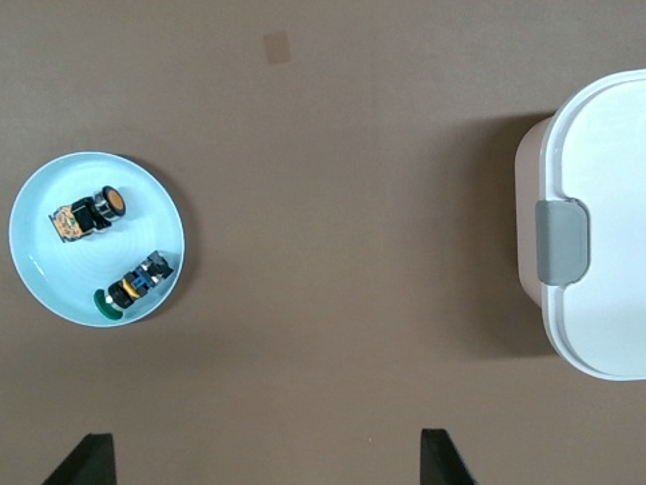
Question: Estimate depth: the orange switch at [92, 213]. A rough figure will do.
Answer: 0.51 meters

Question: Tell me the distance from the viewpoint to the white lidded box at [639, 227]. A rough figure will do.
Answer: 0.39 meters

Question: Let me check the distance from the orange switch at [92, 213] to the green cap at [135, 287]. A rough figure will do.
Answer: 0.09 meters

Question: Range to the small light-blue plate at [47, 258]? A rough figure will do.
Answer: 0.55 meters

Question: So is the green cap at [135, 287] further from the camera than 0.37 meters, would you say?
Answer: yes

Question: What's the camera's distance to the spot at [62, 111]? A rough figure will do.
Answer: 0.52 meters

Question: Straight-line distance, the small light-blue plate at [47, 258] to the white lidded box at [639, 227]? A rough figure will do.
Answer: 0.55 meters

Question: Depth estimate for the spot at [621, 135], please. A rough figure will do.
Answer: 0.38 meters

